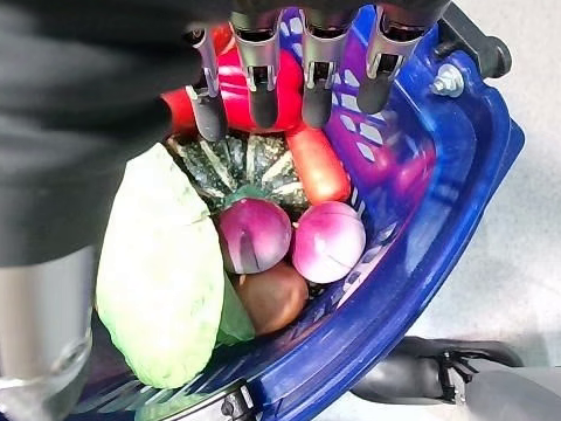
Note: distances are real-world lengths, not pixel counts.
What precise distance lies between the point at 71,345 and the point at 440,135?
17.4cm

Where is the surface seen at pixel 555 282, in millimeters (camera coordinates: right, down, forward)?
(337, 88, 457)

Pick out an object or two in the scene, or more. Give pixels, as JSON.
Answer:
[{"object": "carrot", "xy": [314, 164]}]

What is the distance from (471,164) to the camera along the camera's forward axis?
172 mm

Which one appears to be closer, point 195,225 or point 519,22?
point 195,225

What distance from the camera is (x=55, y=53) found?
0.136ft

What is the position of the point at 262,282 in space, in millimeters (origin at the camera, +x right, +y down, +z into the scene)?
(-14, 56, 290)

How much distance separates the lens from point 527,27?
0.53m

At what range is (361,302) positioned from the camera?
163 mm

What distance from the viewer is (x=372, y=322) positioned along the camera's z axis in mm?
155

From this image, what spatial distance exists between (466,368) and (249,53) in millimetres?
380

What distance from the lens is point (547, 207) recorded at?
1.552 feet

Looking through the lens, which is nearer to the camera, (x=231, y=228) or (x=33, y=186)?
(x=33, y=186)

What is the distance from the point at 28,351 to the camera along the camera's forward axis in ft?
0.20

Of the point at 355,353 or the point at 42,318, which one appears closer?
the point at 42,318

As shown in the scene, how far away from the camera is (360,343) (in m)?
0.15

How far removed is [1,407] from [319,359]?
0.11 m

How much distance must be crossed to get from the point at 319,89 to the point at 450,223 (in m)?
0.08
